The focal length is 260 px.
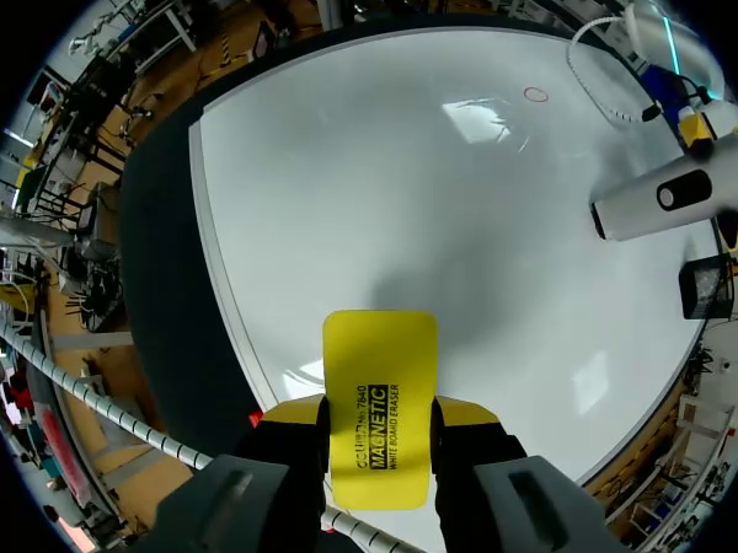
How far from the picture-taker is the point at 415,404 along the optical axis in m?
0.097

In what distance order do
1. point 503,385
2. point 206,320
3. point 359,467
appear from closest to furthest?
point 359,467 < point 503,385 < point 206,320

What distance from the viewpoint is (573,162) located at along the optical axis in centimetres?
18.4

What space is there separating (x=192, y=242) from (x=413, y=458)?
0.239 meters

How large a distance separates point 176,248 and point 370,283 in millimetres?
191

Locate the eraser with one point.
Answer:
(379, 406)

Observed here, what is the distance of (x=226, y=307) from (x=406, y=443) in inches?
6.62

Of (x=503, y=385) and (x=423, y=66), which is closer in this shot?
(x=503, y=385)

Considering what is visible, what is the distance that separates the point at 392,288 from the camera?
181 millimetres

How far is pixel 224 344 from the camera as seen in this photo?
0.607 feet

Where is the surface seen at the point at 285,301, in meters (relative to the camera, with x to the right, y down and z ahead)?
(-0.062, 0.018, 0.185)

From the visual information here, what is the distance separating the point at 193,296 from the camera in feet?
0.630

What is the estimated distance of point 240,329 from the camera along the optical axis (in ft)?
0.605

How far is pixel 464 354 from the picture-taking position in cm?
17.1

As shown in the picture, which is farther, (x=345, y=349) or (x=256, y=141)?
(x=256, y=141)

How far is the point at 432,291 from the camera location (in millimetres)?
179

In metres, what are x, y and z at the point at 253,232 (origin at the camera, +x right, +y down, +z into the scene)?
(-0.093, -0.036, 0.194)

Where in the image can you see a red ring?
(538, 95)

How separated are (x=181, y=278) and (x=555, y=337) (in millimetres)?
330
